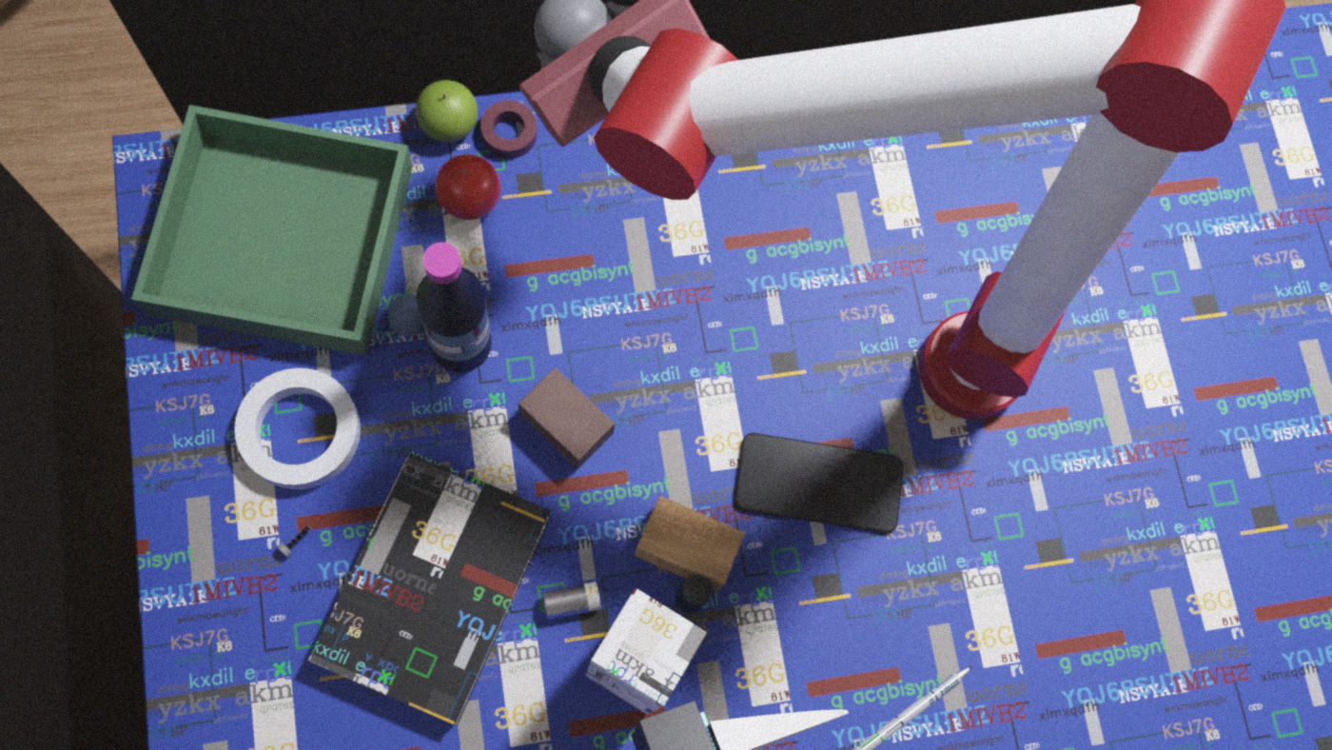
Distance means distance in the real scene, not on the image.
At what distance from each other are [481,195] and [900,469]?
1.606ft

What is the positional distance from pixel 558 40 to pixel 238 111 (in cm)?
76.8

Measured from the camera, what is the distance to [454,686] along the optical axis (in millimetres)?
1195

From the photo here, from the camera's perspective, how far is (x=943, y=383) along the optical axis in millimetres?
1306

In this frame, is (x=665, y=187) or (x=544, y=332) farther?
(x=544, y=332)

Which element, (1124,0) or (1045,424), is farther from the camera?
(1124,0)

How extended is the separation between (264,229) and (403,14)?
0.380 meters

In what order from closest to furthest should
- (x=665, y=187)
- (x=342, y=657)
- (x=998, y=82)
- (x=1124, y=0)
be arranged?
1. (x=998, y=82)
2. (x=665, y=187)
3. (x=342, y=657)
4. (x=1124, y=0)

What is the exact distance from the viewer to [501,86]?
1772mm

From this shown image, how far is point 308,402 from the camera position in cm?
128.7

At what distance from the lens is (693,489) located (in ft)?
4.242

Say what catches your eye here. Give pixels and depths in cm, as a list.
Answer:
- battery [572,601]: 122.9 cm

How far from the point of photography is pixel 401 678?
1193mm

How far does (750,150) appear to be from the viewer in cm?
90.9

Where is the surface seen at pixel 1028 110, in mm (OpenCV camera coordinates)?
(221, -161, 814)

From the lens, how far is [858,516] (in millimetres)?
1290

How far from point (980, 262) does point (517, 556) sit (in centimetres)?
56.4

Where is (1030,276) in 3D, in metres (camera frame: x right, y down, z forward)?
(0.289, -0.078, 1.058)
